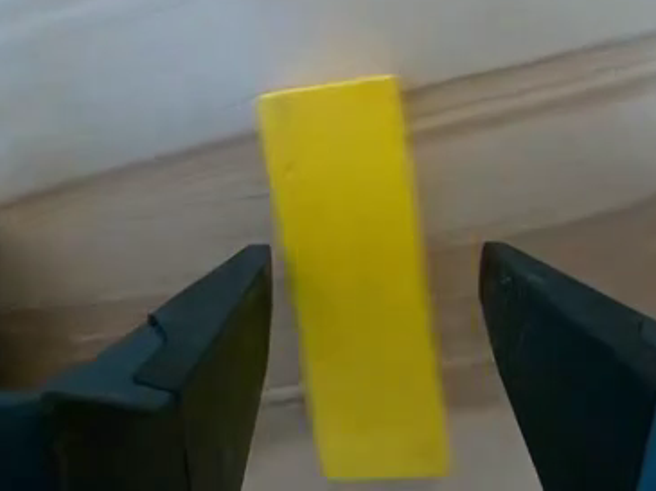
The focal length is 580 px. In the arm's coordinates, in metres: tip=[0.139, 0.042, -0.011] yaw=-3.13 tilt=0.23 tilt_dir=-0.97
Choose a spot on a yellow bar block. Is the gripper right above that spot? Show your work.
Yellow bar block: pixel (349, 267)
Where the gripper would land: (385, 274)
Gap right in the picture: about -0.006 m
Gap up in the picture: about 0.003 m
Picture right, in the arm's axes = (cos(yaw), sin(yaw)) = (cos(-3.13), sin(-3.13)) = (-1.000, -0.012)
Picture up, in the arm's axes = (-sin(yaw), cos(yaw)) = (0.012, -1.000)
Move = gap right * picture right + gap up * picture up = -0.006 * (-1.000, -0.012) + 0.003 * (0.012, -1.000) = (0.006, -0.003) m
Goal = tip + move = (0.139, 0.042) + (0.006, -0.003) = (0.145, 0.039) m
Distance to move = sqrt(0.006^2 + (-0.003)^2) = 0.007 m
Lined up (within 0.02 m)? 0.007 < 0.02, so yes
